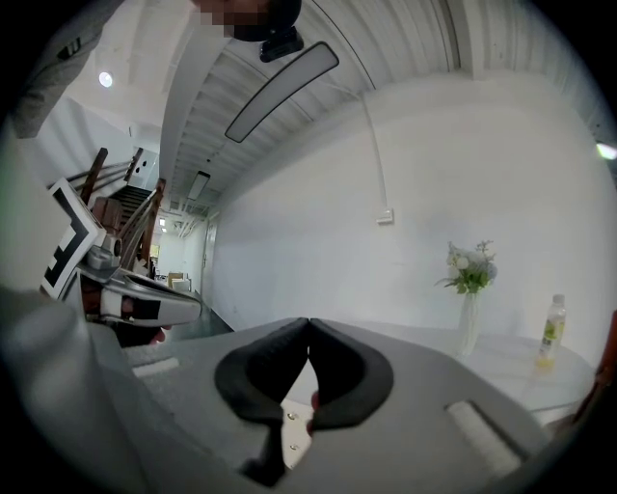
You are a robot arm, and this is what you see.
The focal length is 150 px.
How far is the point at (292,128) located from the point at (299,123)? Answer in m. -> 0.106
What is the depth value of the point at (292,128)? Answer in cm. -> 142.8
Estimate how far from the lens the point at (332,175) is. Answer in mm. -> 1023
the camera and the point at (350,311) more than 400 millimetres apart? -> yes
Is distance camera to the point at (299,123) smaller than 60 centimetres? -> no
